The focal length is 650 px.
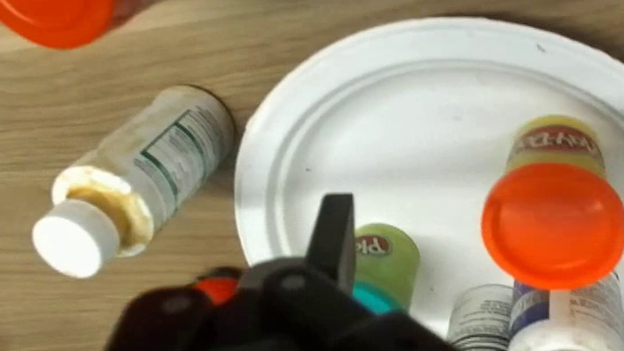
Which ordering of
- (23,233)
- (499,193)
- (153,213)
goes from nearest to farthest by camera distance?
(499,193) < (153,213) < (23,233)

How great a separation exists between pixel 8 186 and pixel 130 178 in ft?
0.555

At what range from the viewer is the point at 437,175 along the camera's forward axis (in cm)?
29.1

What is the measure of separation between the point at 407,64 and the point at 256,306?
154 millimetres

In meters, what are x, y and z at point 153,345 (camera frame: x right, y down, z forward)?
(-0.023, 0.025, 0.104)

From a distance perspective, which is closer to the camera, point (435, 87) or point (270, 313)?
point (270, 313)

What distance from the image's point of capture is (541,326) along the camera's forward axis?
0.241m

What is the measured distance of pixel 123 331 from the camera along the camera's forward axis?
4.26 inches

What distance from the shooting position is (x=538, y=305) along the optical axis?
0.251 meters

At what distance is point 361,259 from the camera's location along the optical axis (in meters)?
0.293

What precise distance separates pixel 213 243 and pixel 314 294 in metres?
0.255

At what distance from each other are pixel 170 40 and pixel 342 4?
85 millimetres

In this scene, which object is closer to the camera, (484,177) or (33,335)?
(484,177)

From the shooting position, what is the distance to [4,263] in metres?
0.431

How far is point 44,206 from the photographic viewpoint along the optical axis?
391 millimetres

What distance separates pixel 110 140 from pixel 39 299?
210mm

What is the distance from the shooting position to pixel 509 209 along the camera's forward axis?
0.734ft

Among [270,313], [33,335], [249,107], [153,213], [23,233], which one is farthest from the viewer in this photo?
[33,335]

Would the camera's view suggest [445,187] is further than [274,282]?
Yes

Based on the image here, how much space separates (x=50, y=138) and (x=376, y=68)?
194 mm

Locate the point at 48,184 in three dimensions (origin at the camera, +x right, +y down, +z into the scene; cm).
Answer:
(-14.0, 0.4, 38.1)

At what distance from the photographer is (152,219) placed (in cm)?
25.9

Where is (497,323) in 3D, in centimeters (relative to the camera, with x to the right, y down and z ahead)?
(8.3, 6.6, 29.0)
